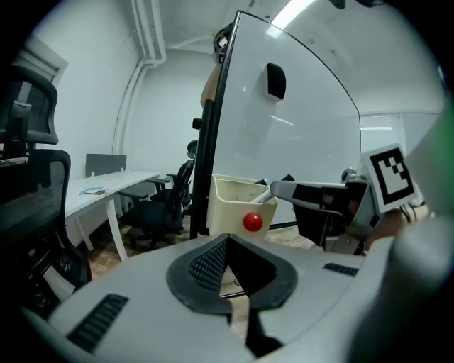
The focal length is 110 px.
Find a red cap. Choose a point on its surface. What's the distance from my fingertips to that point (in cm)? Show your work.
Where the fingertips would meet: pixel (234, 230), depth ≈ 11.0 cm
Red cap: pixel (253, 221), depth ≈ 15.6 cm
Ahead = object depth - fingertip depth = 15.6 - 11.0 = 4.6 cm
Right of the fingertips ≈ 3.3 cm
Down from the fingertips ≈ 0.8 cm
Straight-line distance = √(ahead² + right² + down²) = √(4.6² + 3.3² + 0.8²) = 5.7 cm
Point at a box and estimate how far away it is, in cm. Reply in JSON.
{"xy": [230, 206], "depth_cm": 15.9}
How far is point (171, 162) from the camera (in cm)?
176.2
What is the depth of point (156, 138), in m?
1.59
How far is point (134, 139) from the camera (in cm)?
144.1
